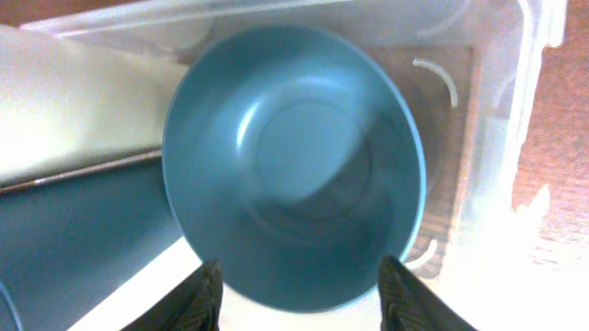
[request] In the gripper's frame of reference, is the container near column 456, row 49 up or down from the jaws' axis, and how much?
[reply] Shift 6.0 centimeters up.
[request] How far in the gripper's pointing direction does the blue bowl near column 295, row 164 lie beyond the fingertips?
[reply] Close to 13.8 centimeters.
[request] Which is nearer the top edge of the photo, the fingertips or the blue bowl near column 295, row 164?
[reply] The blue bowl near column 295, row 164 is closer to the top edge than the fingertips.
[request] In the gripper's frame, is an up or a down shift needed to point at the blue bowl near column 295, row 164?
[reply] The gripper should go down.
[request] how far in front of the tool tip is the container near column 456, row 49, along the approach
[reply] The container near column 456, row 49 is 12.2 centimeters ahead.
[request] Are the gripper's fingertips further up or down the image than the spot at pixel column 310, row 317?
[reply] In the image, the gripper's fingertips appear further up.
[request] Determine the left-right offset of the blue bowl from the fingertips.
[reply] 0.2 centimeters to the right, approximately.
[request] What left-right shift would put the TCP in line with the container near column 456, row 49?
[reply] Should be 10.0 centimeters to the right.
